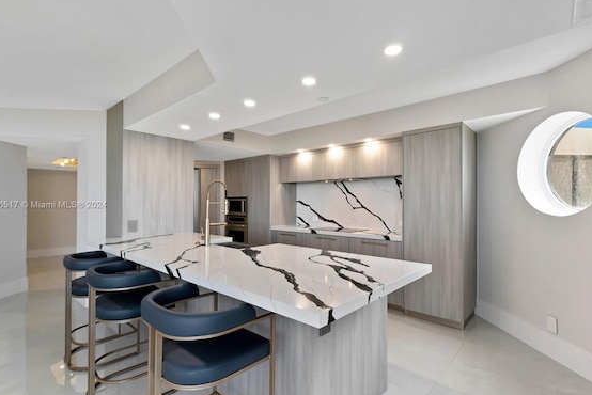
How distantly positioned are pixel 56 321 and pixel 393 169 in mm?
4324

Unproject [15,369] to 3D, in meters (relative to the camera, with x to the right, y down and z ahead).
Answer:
(-2.20, 1.36, 2.38)

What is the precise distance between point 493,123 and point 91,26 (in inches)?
141

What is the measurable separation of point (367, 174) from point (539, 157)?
1.86m

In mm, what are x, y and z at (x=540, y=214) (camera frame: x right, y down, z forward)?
(2273, 155, 2573)

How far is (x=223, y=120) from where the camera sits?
320 cm

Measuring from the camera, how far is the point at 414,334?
9.44 feet

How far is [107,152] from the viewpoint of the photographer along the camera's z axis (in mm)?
3879

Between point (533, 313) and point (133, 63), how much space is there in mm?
4252

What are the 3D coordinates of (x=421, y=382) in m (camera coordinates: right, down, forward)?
(0.93, 1.37, 2.07)

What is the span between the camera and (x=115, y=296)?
7.07ft

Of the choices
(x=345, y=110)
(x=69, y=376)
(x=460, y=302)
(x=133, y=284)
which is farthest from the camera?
(x=345, y=110)

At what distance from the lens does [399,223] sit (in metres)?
3.94

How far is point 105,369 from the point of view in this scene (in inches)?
92.6

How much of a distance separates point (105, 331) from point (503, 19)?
409cm

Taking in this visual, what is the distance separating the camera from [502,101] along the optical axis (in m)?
2.68

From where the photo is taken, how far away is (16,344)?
2.83 meters

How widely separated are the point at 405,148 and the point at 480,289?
1.89 m

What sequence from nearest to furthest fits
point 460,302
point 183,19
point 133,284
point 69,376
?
1. point 183,19
2. point 133,284
3. point 69,376
4. point 460,302

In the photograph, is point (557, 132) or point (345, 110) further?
point (345, 110)

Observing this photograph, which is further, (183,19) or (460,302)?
(460,302)

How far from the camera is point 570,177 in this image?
2.52 metres

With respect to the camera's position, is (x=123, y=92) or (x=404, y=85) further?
(x=123, y=92)
